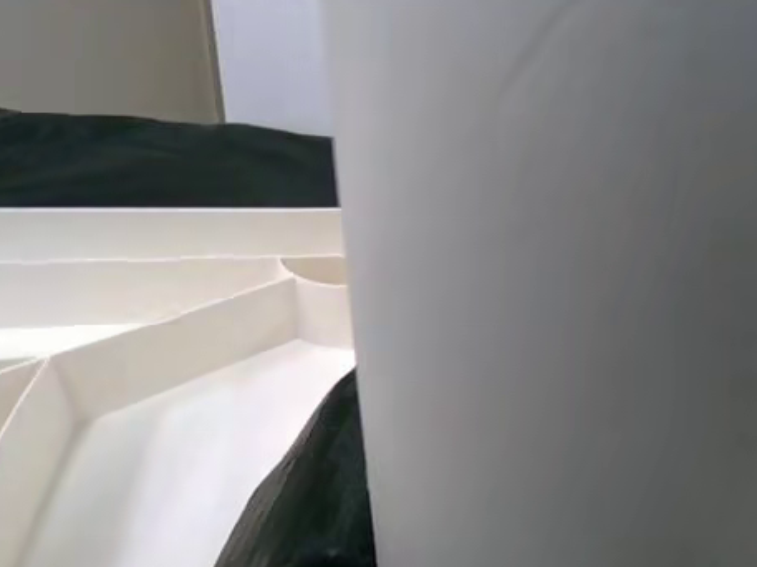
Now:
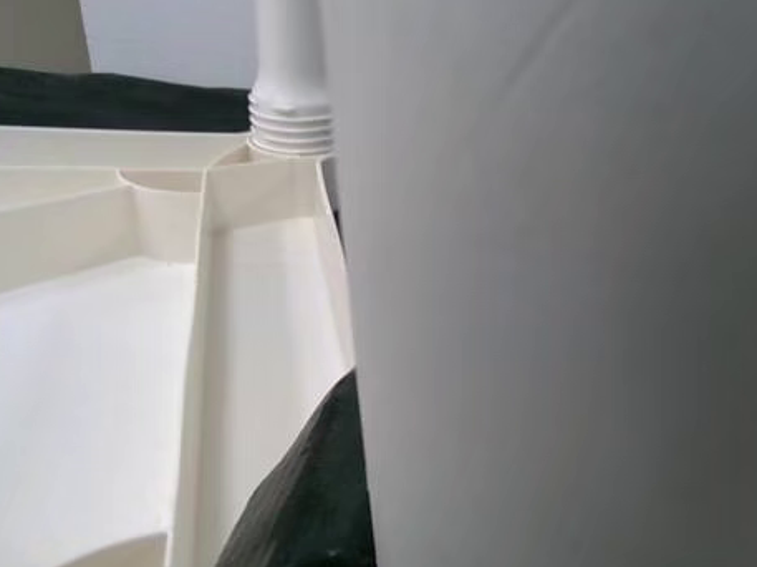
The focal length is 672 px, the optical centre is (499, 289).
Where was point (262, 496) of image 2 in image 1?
on the gripper
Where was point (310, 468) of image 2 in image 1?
on the gripper
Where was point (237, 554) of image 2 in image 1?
on the gripper
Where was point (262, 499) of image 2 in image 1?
on the gripper
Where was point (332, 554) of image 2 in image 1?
on the gripper
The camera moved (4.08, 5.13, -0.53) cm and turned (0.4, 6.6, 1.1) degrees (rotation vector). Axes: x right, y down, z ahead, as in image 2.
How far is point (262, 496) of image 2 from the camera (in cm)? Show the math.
Same point in image 1: it moves with the camera, so can't triangulate
Depth by eye ≈ 6.6 cm
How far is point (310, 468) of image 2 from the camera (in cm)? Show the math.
Same point in image 1: it moves with the camera, so can't triangulate
Depth by eye ≈ 6.6 cm
